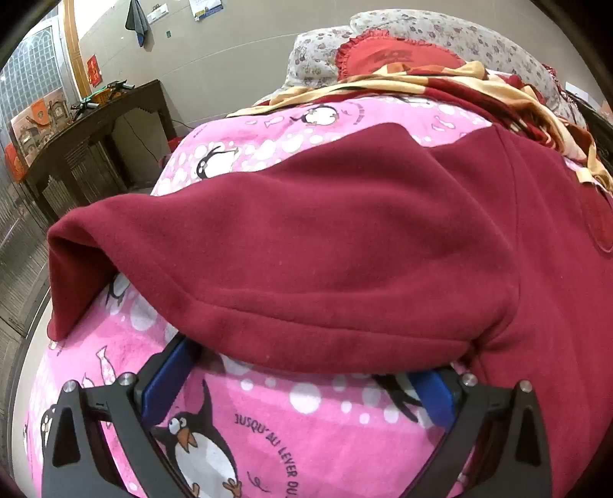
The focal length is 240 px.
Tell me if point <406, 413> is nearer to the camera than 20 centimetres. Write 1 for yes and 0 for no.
1
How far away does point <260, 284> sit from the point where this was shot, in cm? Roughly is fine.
Approximately 10 centimetres.
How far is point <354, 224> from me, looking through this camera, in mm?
Somewhere near 109 millimetres.
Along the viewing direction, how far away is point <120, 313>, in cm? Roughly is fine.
Depth: 11 centimetres.
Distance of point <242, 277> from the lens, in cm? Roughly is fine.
That's 11 centimetres.
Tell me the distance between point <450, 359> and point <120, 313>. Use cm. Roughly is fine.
Roughly 17 centimetres in a straight line.
